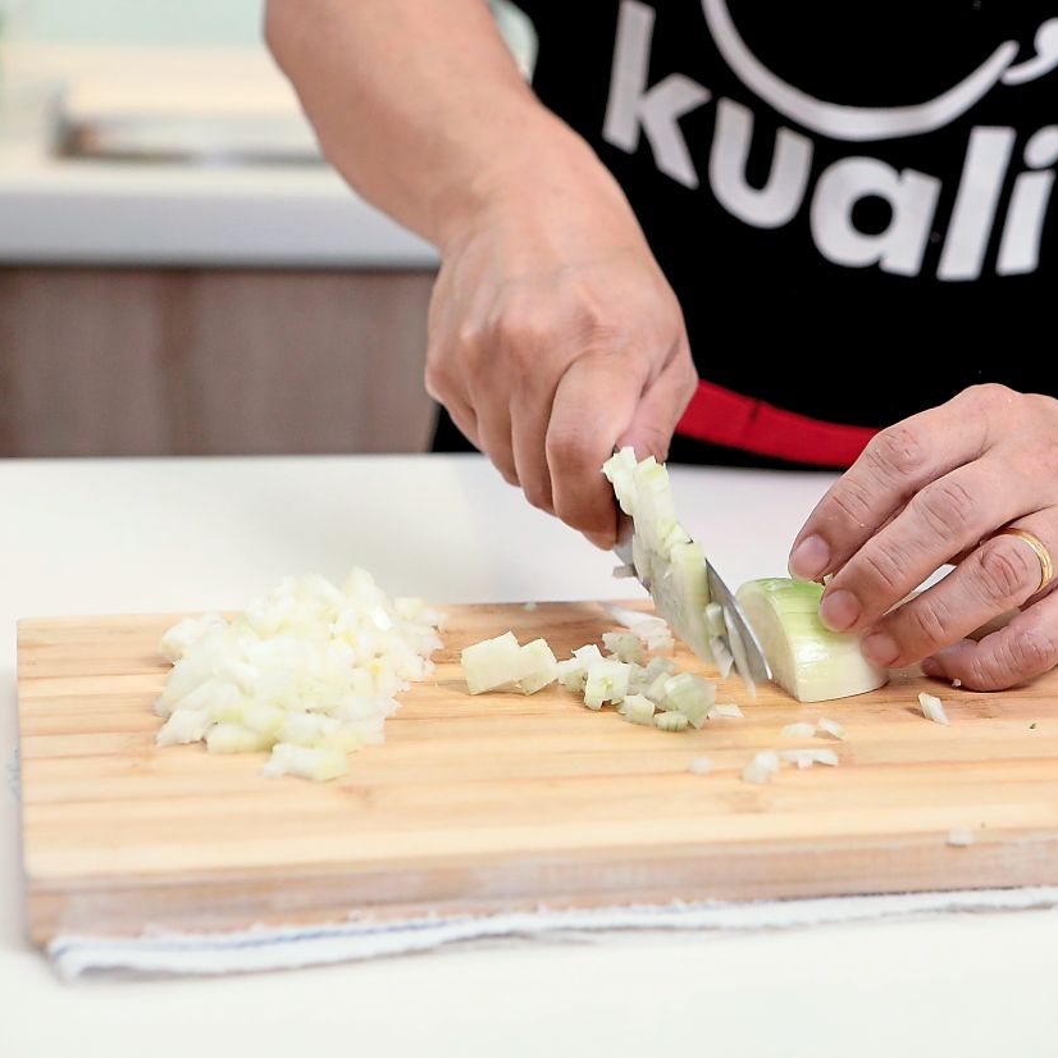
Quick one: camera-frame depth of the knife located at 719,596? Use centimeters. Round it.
79 centimeters

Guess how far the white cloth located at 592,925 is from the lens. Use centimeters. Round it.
67 centimeters

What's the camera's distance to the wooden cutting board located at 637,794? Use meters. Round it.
0.71 meters

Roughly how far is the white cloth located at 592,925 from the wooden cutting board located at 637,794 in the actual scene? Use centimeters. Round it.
5 centimeters

